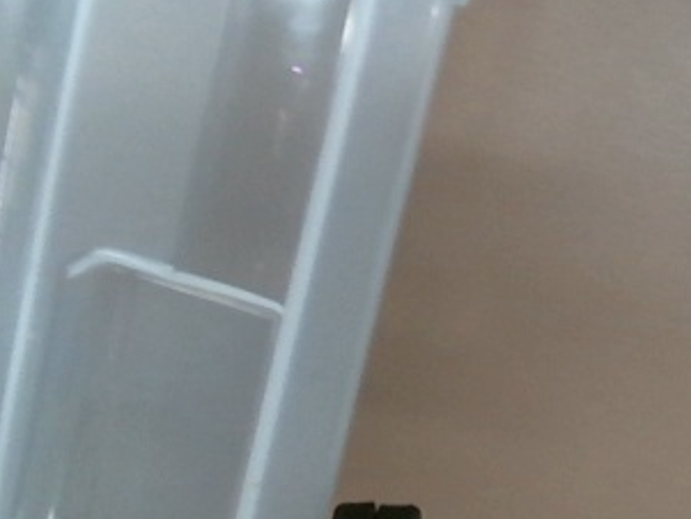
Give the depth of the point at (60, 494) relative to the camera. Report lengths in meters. That's 0.203 m.
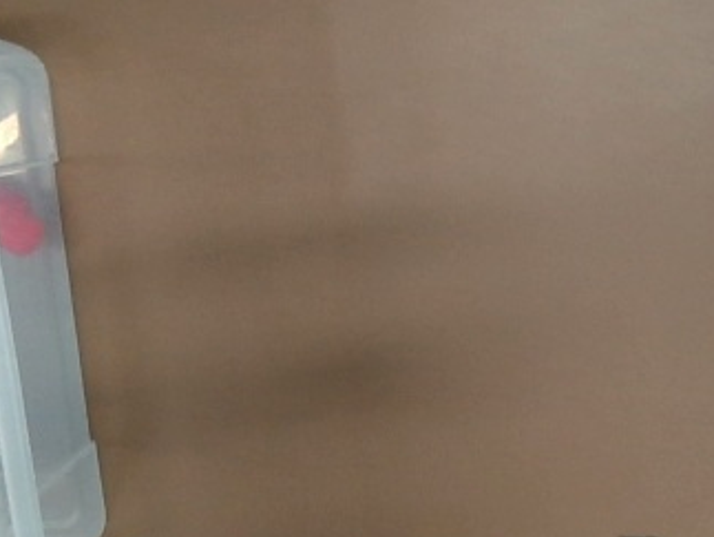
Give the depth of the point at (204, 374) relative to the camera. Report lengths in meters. That's 0.565 m.
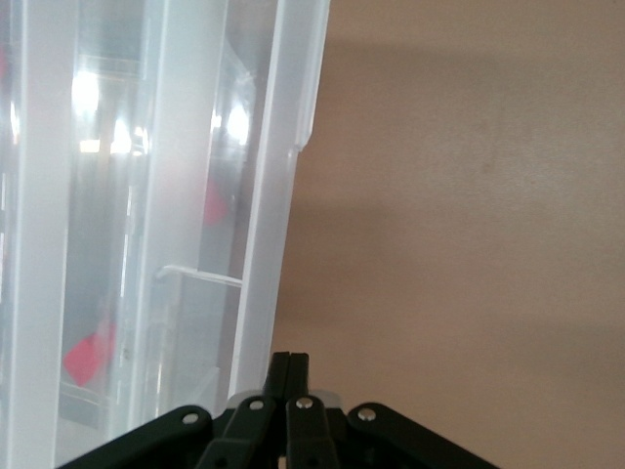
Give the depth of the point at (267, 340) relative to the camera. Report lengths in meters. That's 0.172 m.
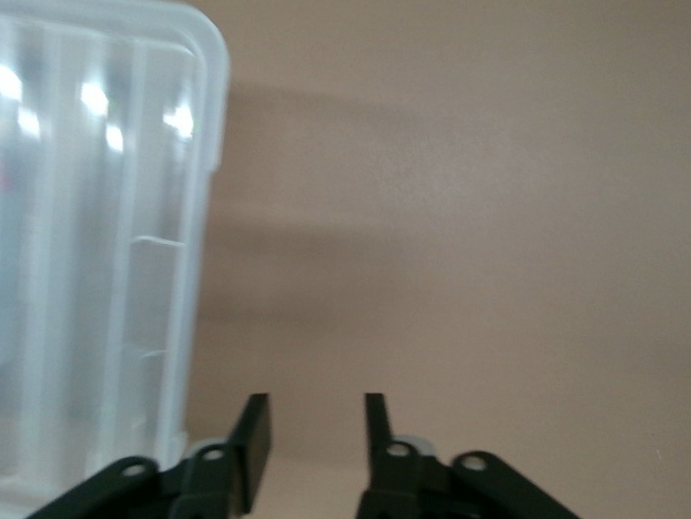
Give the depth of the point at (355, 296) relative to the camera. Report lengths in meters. That's 0.471 m.
